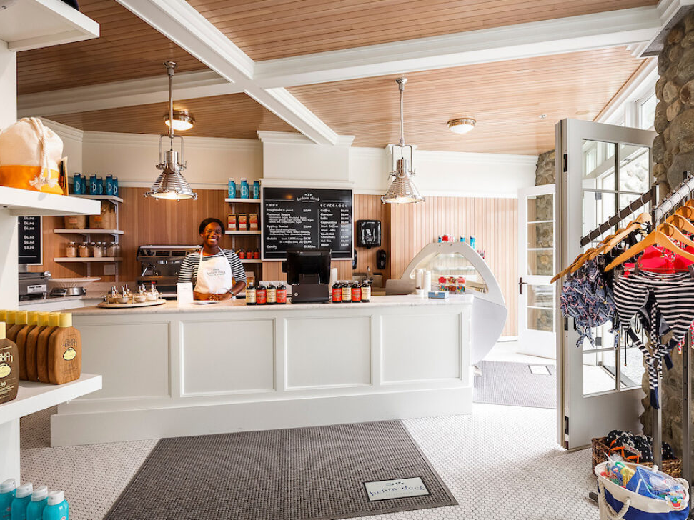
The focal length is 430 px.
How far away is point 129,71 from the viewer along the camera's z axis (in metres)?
3.66

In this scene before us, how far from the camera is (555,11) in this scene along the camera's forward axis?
107 inches

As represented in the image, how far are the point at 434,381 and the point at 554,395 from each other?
4.36 feet

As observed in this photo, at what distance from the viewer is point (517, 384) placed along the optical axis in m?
4.31

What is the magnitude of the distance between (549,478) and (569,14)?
2.89 meters

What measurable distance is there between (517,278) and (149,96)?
5130mm

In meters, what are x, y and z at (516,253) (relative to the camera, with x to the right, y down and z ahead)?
(2.50, -0.10, 6.32)

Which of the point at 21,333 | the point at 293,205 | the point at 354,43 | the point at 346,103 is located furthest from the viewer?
the point at 293,205

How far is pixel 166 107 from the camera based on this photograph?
4.56 metres

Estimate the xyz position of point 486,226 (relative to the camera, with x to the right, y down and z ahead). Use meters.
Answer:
(2.04, -0.48, 6.27)

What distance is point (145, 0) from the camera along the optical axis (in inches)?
97.5

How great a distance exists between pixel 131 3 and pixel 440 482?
10.6 feet

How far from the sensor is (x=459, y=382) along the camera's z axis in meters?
3.53

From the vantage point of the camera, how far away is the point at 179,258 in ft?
17.5

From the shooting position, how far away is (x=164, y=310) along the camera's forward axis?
3.13m

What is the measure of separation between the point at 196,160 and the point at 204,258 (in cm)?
252

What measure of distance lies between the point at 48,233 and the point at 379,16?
4451mm

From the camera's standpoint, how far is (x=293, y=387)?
332 cm

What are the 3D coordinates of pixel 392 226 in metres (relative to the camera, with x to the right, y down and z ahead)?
(0.64, -0.46, 6.02)

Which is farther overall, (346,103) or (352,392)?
(346,103)

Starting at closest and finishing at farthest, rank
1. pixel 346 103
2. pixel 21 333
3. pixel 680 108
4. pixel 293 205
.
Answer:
pixel 21 333
pixel 680 108
pixel 346 103
pixel 293 205

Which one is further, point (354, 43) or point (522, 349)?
point (522, 349)

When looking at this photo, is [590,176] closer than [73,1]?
No
